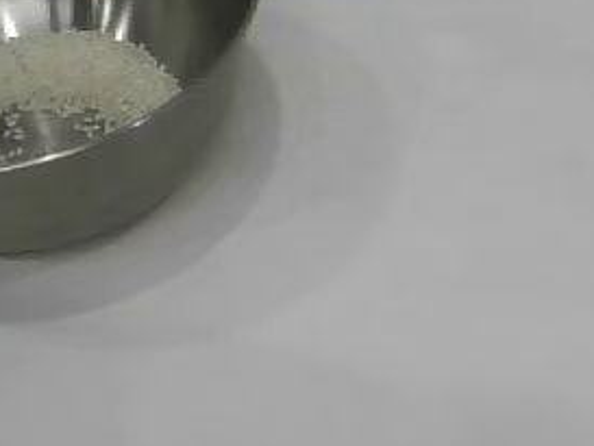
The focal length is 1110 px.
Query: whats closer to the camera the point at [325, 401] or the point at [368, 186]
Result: The point at [325, 401].
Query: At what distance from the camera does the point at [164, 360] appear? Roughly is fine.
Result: About 43 cm.
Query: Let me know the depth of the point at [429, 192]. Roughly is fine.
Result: About 49 cm.
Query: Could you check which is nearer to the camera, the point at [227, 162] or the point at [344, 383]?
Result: The point at [344, 383].
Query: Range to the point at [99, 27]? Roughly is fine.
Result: About 54 cm.
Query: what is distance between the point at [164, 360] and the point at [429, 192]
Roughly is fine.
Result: About 14 cm.
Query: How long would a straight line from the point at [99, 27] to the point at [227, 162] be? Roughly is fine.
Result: About 10 cm.
